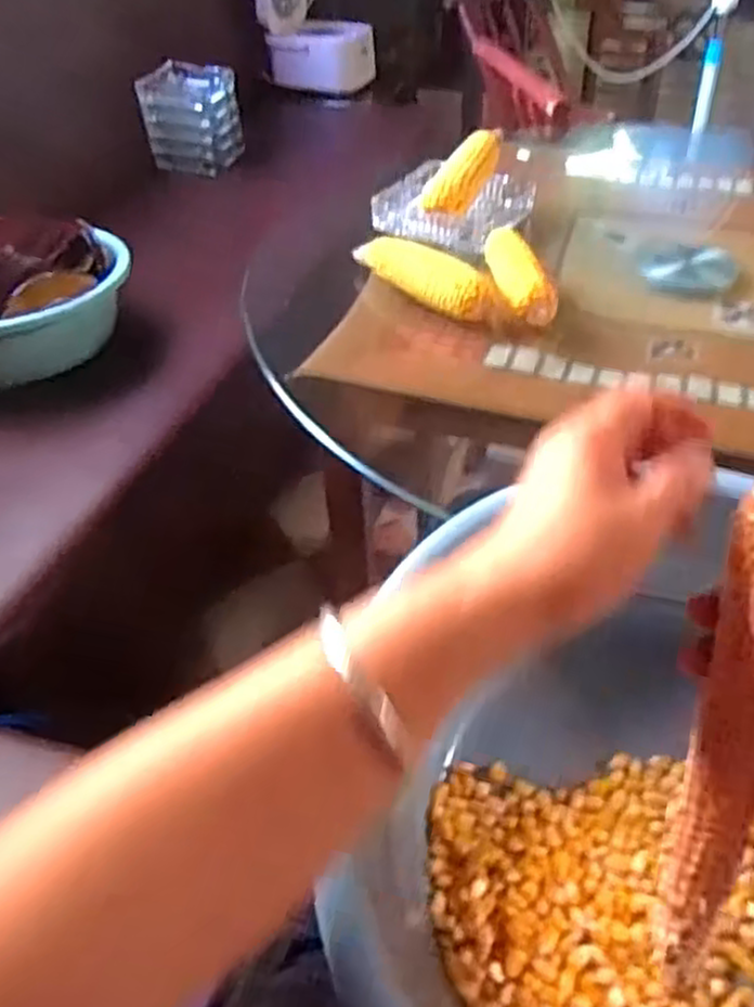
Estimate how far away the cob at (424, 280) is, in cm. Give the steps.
Endpoints: (356, 249), (495, 317)
Physical span ≈ 15.2 cm
Apparent span = √((495 - 356)² + (317 - 249)²) = 155 px
Focal length ≈ 790 px
Depth = focal length × physical span / apparent span = 790 × 15.2 / 155 = 77.5 cm
